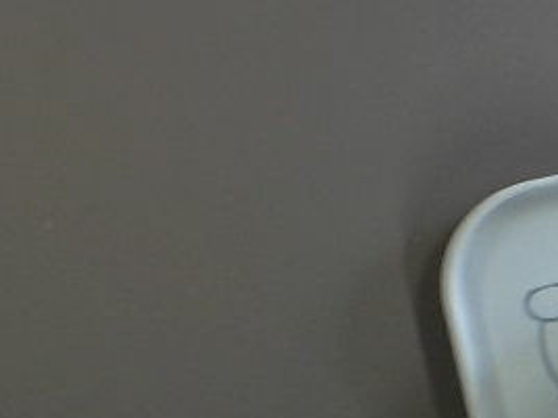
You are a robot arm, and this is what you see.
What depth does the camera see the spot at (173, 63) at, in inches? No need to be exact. approx. 12 in
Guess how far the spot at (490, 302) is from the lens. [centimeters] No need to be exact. approx. 33 cm
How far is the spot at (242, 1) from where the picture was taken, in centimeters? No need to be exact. approx. 31 cm
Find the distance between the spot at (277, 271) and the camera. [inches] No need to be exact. approx. 12 in
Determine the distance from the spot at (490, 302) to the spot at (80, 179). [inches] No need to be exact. approx. 5 in
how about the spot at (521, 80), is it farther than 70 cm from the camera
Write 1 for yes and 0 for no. 0
